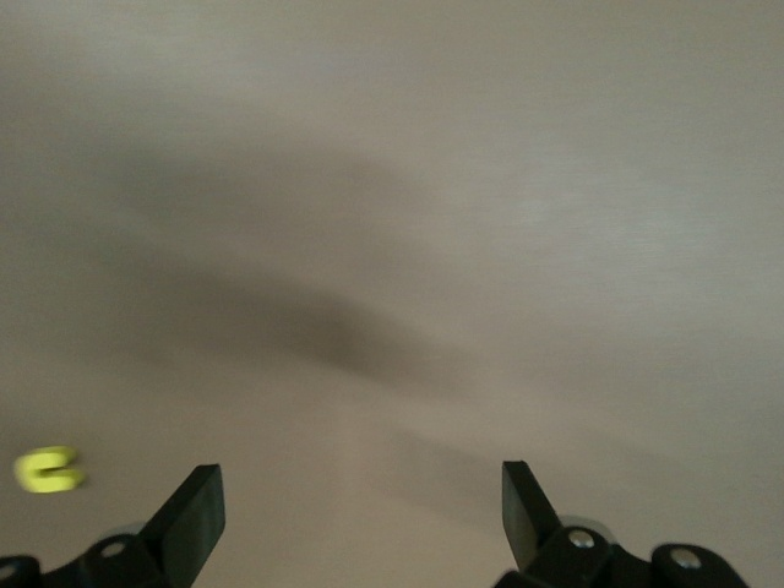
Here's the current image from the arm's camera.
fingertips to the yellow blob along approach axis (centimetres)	8.5
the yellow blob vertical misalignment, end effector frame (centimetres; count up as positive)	-4.5
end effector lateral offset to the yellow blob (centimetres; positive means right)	-17.8
